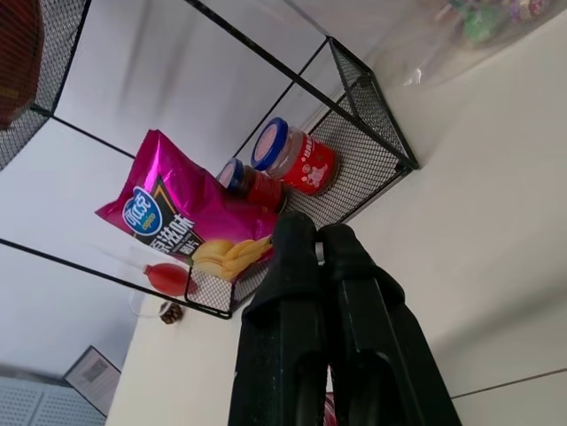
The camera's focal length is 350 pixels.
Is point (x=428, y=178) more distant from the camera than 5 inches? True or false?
True.
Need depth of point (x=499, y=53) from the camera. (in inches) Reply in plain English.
Depth: 10.8 inches.
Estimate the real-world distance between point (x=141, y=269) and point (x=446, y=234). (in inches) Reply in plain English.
Around 18.4 inches, point to point.
